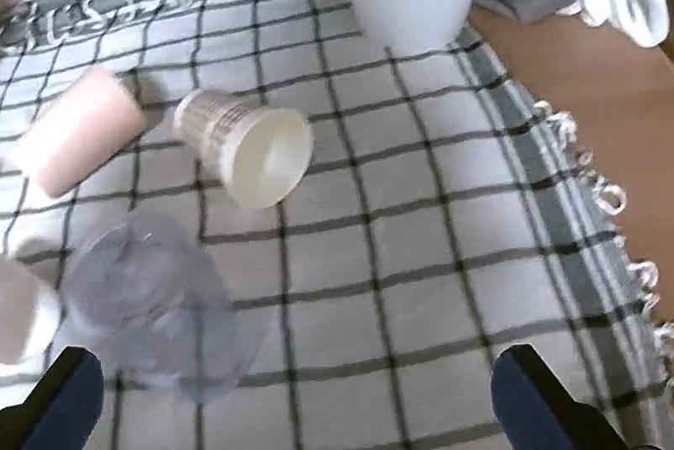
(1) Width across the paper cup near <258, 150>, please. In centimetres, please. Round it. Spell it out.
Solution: six centimetres
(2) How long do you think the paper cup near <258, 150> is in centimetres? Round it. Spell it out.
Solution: ten centimetres
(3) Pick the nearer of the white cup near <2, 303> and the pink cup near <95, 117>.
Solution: the white cup
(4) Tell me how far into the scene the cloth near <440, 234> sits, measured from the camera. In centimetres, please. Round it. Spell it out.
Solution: thirty-five centimetres
